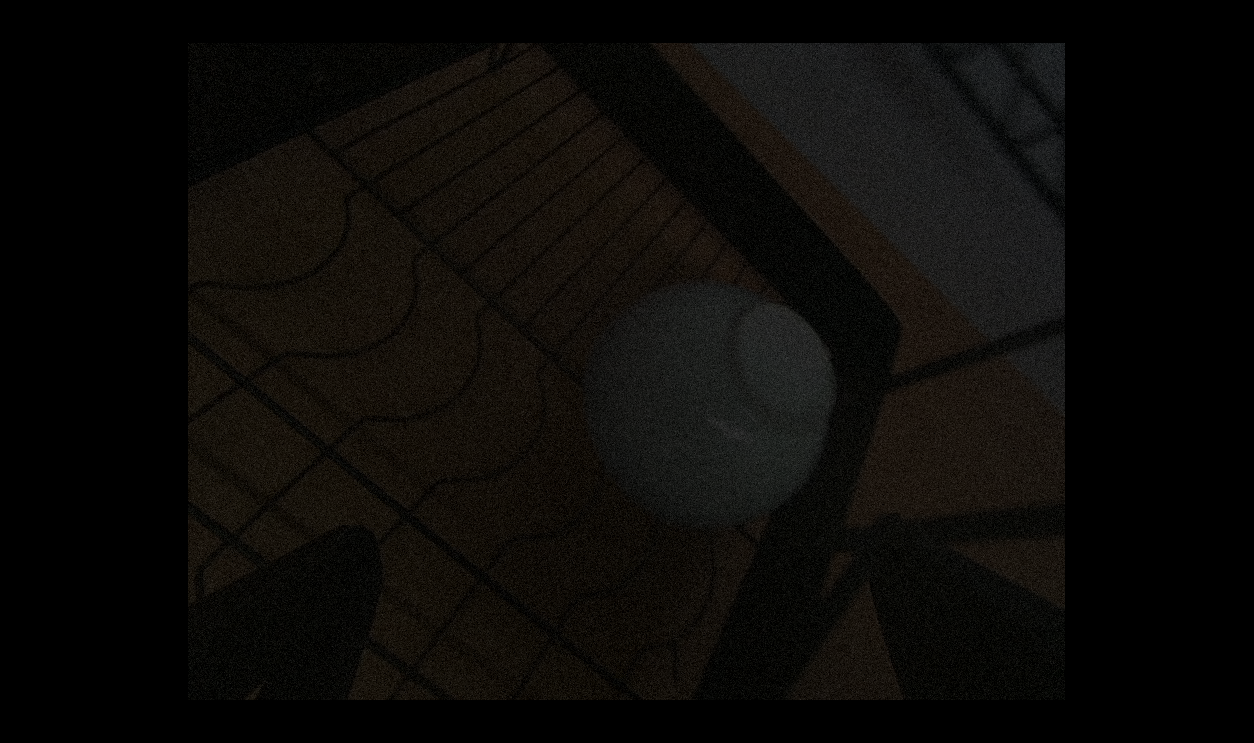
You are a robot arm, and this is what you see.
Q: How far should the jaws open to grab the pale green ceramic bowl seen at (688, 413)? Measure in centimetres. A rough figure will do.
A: 11
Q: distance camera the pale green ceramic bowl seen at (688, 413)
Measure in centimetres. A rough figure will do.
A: 21
